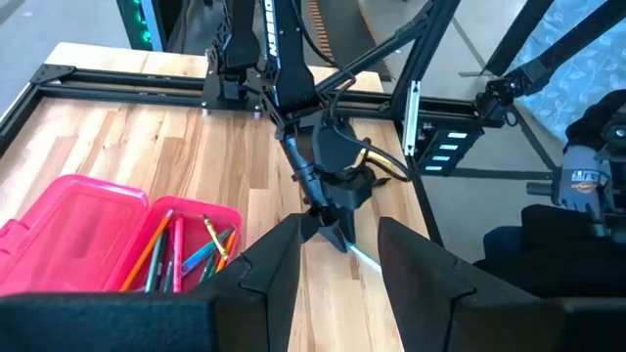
Going 0.5 meters along the direction the fingers point: short of the pink pencil seen at column 179, row 220 still?
Nope.
From the wrist camera view, is the pink pencil seen at column 179, row 220 on the gripper's left side?
Yep.
